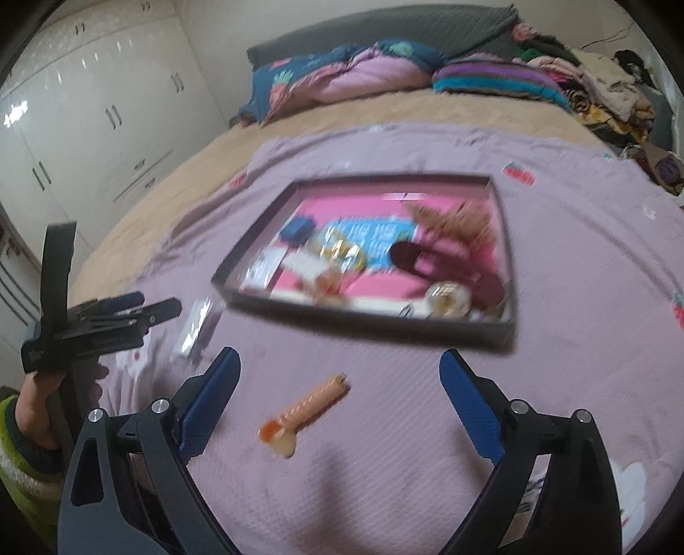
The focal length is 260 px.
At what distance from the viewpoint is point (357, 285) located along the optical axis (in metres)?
0.265

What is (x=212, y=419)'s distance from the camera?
78 mm

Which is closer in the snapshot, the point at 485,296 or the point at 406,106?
the point at 485,296

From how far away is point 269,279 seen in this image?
11.52 inches

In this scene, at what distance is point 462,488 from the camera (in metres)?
0.120

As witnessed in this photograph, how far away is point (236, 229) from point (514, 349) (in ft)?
1.347

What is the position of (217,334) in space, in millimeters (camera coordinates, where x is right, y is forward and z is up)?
(-136, 268, -61)

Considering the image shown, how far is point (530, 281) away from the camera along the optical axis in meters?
0.206

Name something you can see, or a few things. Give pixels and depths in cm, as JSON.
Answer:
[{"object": "whole peach hair clip", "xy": [305, 407], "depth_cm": 18.1}]

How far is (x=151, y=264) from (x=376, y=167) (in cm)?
47.0

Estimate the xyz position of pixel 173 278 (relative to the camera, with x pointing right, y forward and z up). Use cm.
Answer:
(-27.9, 37.9, 0.3)

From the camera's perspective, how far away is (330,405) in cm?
18.9

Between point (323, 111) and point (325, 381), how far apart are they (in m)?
1.141

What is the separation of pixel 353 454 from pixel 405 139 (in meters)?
0.549

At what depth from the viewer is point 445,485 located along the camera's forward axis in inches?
4.94

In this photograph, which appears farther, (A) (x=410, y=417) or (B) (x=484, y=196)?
(B) (x=484, y=196)

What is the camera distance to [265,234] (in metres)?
0.356

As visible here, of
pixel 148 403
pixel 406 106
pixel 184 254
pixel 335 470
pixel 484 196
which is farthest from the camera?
pixel 406 106
